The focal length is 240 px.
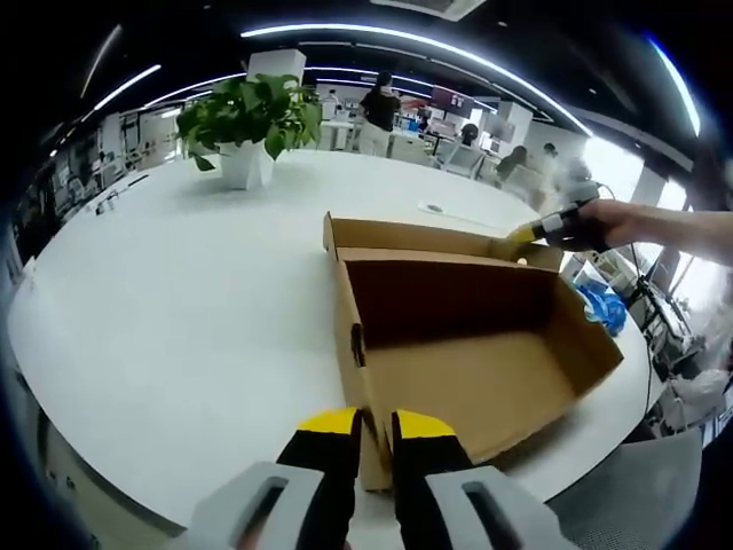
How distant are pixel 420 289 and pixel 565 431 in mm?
246

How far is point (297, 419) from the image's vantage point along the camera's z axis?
0.170 metres

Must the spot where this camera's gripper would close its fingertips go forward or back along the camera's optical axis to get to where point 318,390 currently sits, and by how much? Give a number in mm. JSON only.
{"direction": "forward", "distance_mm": 68}

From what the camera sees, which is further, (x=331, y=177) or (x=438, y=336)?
(x=331, y=177)

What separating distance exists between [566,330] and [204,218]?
0.601m

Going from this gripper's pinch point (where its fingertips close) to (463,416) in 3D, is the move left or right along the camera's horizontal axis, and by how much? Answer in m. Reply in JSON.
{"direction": "right", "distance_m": 0.072}

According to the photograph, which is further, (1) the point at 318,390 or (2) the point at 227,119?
(2) the point at 227,119

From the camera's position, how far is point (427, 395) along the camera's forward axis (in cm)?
18.1

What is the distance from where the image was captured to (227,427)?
0.147m

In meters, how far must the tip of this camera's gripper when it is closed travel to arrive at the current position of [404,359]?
0.084

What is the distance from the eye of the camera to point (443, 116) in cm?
234.4

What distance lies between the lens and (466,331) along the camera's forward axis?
24.0 centimetres

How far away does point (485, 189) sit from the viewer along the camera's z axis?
88.3 cm

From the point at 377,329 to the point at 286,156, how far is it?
82.0 cm

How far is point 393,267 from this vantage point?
180mm

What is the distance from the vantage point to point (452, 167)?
222.8 centimetres

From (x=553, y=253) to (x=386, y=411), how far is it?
32.7 centimetres

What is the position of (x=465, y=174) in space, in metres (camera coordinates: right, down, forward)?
(0.984, -1.367, 2.311)

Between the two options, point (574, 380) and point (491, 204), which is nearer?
point (574, 380)

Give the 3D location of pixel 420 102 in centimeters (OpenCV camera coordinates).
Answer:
(92.6, -411.9, 381.0)

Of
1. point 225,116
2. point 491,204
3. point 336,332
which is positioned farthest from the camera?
point 491,204

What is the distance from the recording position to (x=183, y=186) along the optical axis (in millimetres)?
464

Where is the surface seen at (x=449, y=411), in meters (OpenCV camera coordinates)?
(0.058, 0.091, 0.171)

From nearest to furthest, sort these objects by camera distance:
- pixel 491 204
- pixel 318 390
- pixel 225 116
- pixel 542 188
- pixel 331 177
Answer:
pixel 318 390, pixel 225 116, pixel 331 177, pixel 491 204, pixel 542 188

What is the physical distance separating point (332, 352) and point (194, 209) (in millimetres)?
444

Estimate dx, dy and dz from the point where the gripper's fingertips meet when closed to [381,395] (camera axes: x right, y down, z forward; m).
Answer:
(0.006, 0.026, 0.053)

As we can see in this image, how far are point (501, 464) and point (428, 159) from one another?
10.120 feet
